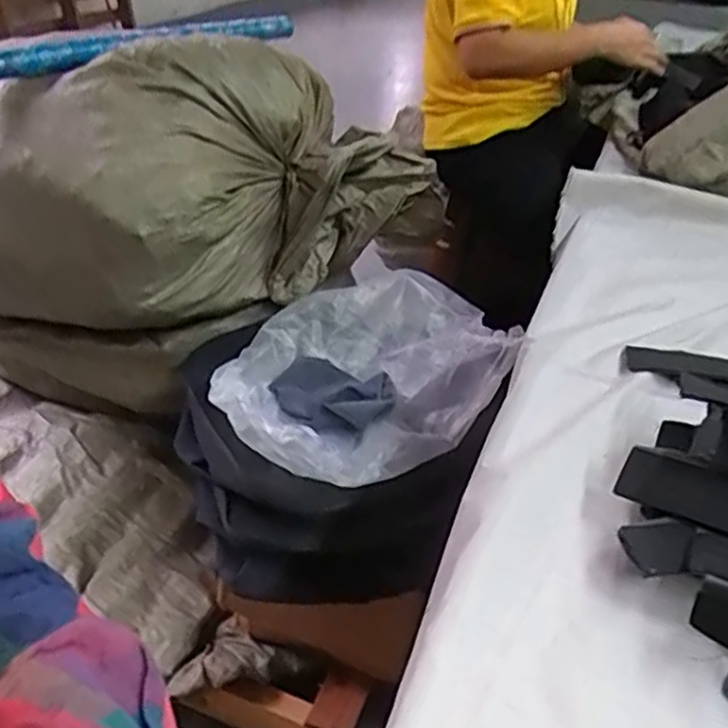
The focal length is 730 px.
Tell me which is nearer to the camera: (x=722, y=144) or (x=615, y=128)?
(x=722, y=144)

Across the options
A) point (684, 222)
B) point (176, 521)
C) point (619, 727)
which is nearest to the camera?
point (619, 727)

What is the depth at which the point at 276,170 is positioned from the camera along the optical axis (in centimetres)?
125.3

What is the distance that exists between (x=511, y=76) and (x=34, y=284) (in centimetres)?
89.7

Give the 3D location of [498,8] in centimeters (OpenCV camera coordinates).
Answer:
(23.9, -63.2, 130.8)

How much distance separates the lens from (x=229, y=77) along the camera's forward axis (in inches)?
46.13

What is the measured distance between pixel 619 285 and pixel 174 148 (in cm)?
65.2

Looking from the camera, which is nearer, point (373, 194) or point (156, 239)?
point (156, 239)

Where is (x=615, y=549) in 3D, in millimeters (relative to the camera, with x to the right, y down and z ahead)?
(171, 126, 497)

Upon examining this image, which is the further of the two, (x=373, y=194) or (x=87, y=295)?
(x=373, y=194)

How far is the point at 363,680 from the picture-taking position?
109.2cm

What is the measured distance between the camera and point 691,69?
139.6cm

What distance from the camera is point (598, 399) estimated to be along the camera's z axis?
26.30 inches

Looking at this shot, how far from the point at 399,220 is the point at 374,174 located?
0.099m

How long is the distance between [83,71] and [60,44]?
0.255 feet

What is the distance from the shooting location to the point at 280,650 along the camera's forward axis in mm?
1132

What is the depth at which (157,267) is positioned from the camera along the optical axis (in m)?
1.041

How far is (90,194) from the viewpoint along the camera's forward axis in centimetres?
100.4

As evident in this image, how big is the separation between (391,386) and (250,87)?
55.0 centimetres

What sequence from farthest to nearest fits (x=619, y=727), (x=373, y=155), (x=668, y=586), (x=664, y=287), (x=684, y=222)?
(x=373, y=155)
(x=684, y=222)
(x=664, y=287)
(x=668, y=586)
(x=619, y=727)

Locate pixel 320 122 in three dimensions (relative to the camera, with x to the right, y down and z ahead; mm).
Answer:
(-84, -460, 1402)

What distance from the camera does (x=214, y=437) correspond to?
3.206 ft

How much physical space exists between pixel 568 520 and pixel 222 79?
0.921 meters
